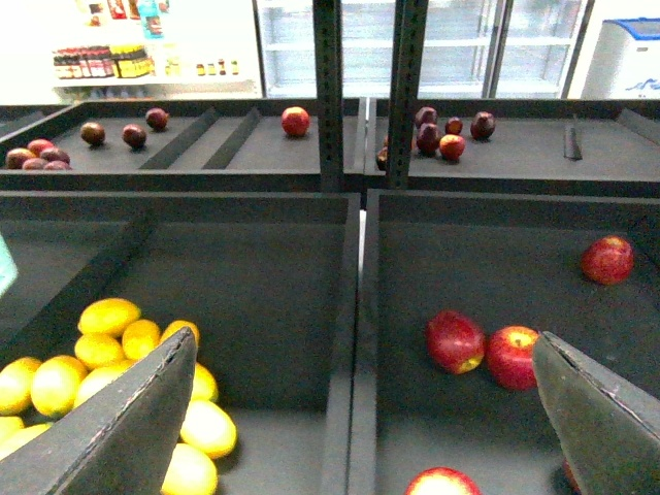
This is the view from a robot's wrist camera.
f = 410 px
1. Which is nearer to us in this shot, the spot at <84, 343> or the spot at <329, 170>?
The spot at <84, 343>.
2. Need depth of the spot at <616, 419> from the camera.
About 0.07m.
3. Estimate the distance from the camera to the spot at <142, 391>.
About 0.08m.
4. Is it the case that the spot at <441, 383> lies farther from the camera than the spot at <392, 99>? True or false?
False.
